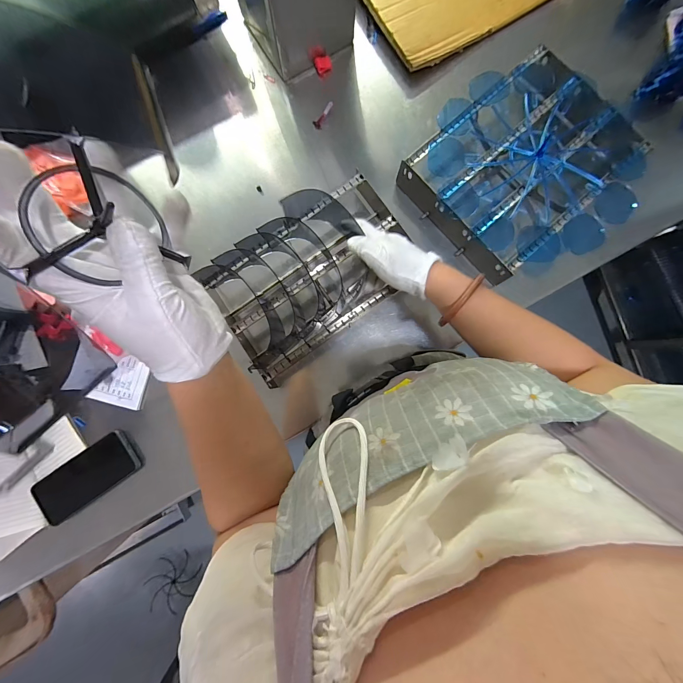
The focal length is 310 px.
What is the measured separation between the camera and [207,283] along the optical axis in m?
0.485

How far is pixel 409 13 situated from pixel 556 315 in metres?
1.328

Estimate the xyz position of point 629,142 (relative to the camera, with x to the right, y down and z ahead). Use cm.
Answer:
(47.1, -32.7, 51.3)

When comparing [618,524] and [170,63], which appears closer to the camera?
[618,524]

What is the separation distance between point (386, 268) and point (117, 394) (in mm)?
489

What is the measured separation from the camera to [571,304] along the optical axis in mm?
1391

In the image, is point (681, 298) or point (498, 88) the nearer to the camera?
point (498, 88)

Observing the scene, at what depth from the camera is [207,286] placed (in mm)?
484

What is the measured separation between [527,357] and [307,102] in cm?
58.8

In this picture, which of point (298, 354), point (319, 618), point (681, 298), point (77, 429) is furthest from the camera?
point (681, 298)

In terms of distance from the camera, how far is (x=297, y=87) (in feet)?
1.922

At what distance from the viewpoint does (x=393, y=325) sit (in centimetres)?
53.7

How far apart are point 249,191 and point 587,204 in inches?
21.78

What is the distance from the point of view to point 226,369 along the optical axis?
26.2 centimetres

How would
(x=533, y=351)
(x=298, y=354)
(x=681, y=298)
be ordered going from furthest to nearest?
(x=681, y=298), (x=298, y=354), (x=533, y=351)

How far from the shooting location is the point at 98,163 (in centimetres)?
19.8

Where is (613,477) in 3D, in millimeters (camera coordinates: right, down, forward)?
(149, 75, 172)

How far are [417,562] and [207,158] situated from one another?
0.672 meters

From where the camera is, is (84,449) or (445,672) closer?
(445,672)

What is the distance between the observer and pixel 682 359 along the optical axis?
3.843ft

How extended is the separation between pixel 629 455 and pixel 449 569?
0.388ft

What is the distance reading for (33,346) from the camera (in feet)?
1.743

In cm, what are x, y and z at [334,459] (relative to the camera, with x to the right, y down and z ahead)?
(-0.5, 9.0, 23.8)
